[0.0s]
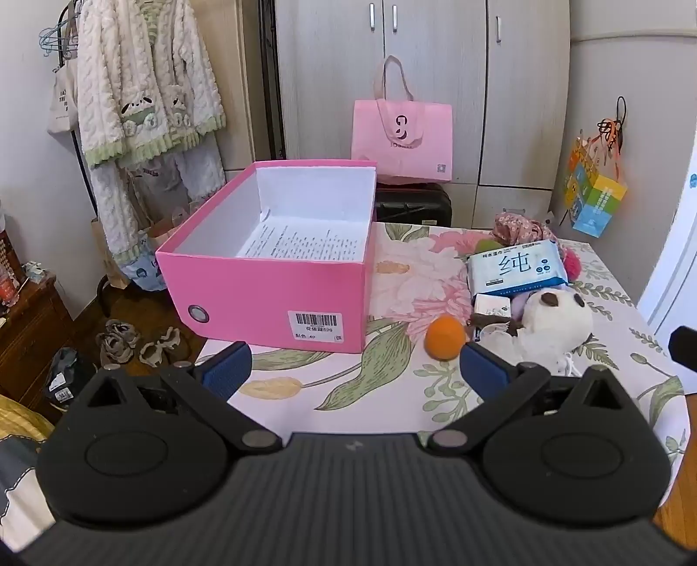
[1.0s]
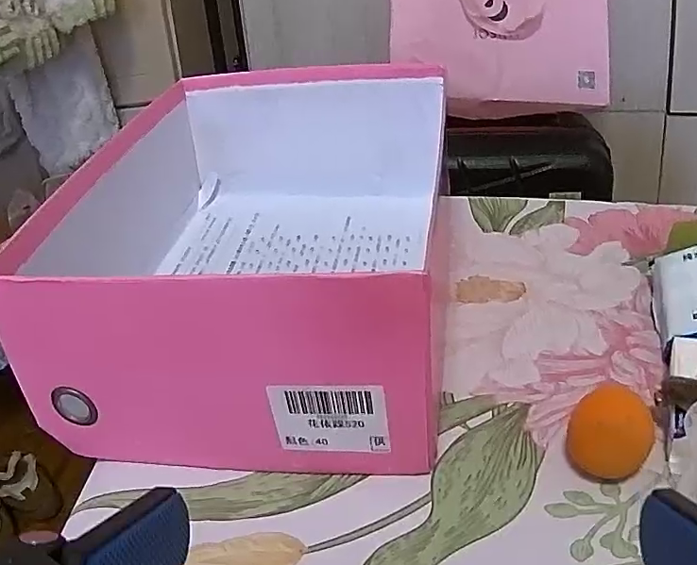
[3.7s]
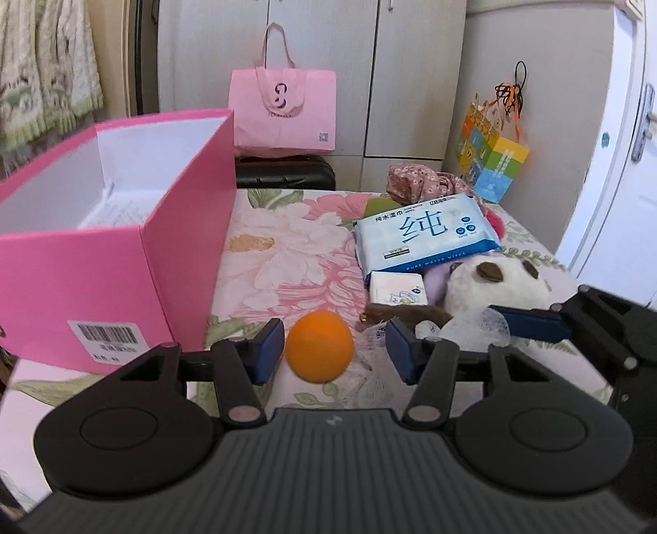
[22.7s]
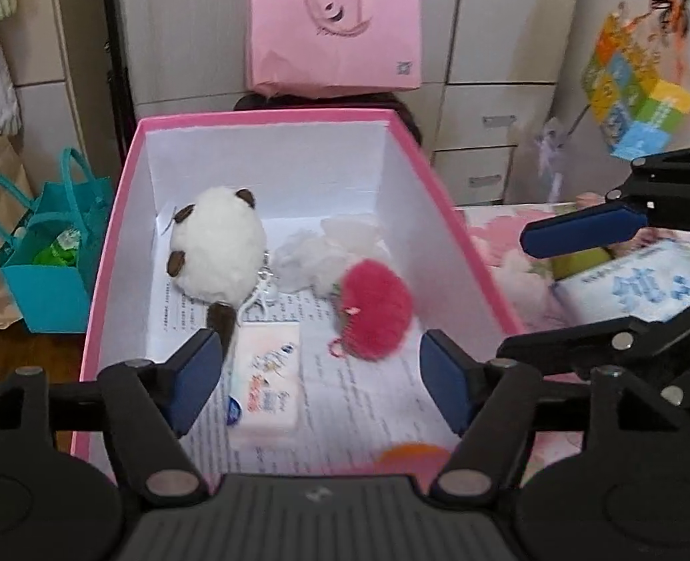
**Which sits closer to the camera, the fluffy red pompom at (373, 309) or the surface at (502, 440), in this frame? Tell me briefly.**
Closer: the surface at (502, 440)

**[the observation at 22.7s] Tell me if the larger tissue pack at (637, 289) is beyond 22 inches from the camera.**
no

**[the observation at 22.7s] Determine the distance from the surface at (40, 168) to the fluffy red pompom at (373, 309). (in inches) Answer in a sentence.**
It comes to 42.7 inches.

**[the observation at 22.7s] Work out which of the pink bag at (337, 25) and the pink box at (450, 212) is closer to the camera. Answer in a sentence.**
The pink box is nearer the lens.

